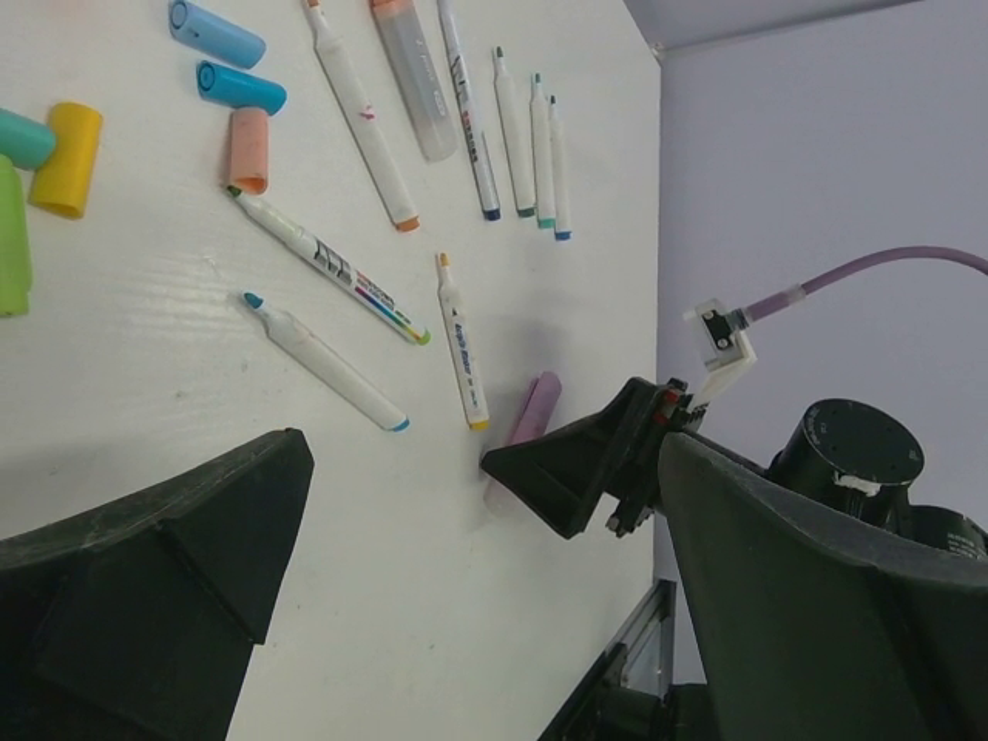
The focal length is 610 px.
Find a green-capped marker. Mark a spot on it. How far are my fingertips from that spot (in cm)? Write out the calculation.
Where the fingertips would meet: at (482, 442), depth ≈ 15.0 cm
Green-capped marker: at (16, 253), depth ≈ 15.7 cm
Forward = object depth − fingertip depth = 15.7 − 15.0 = 0.7 cm
Right of the fingertips ≈ -12.3 cm
Down from the fingertips ≈ -4.8 cm
Total distance = √(forward² + right² + down²) = √(0.7² + (-12.3)² + (-4.8)²) = 13.2 cm
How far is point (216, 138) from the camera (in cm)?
21.7
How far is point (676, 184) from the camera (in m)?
0.841
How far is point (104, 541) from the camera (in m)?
0.078
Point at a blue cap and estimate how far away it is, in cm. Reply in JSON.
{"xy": [224, 85], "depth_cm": 21.0}
